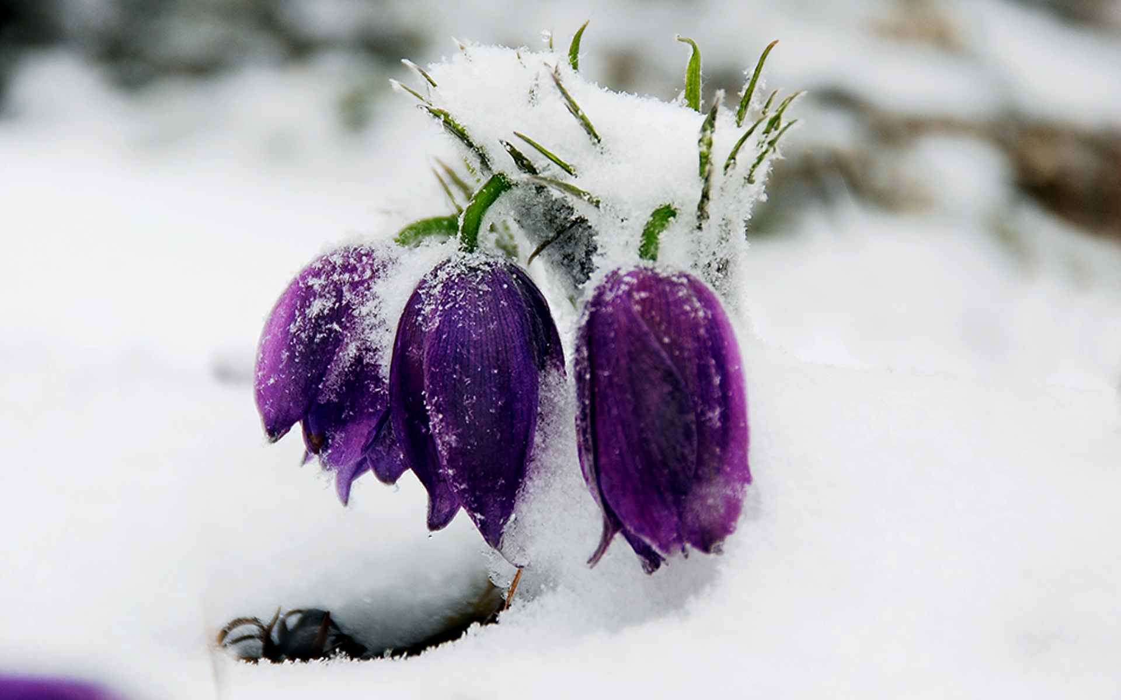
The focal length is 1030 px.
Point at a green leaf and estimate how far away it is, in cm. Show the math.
Pixel: (706, 160)
Edges: (700, 227), (716, 93)
Size in the image = √((716 − 700)² + (227 − 93)²) = 135 px
Actual size ≈ 1.5 cm
Depth = focal length × actual size / size in the image = 1030 × 1.5 / 135 = 11.4 cm
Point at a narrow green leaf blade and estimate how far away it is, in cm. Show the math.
Pixel: (752, 85)
Edges: (735, 125), (775, 39)
Size in the image = √((775 − 735)² + (125 − 39)²) = 95 px
Actual size ≈ 1.2 cm
Depth = focal length × actual size / size in the image = 1030 × 1.2 / 95 = 13.0 cm
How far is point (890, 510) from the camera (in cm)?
11.9
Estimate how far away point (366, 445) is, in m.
0.131
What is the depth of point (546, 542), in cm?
13.1
